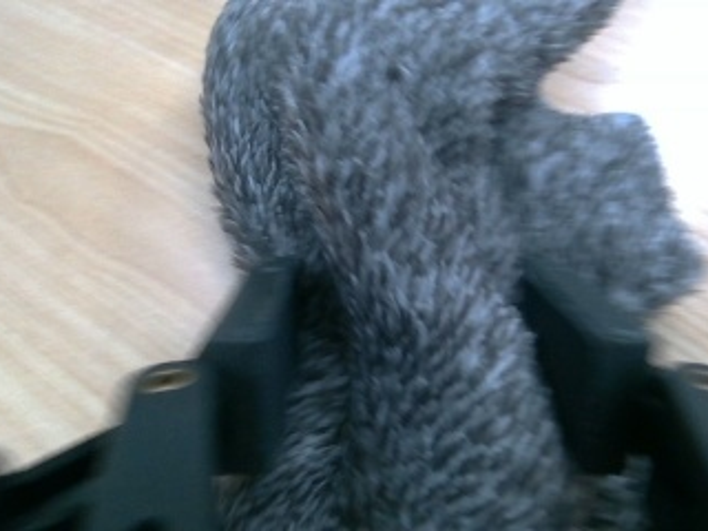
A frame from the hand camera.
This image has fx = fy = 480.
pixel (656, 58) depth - 17 centimetres
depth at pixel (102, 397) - 11 centimetres
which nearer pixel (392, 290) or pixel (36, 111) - pixel (392, 290)
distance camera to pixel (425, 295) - 8 centimetres
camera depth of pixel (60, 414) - 10 centimetres
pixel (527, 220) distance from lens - 10 centimetres
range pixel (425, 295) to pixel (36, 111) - 14 centimetres
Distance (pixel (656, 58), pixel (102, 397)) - 20 centimetres
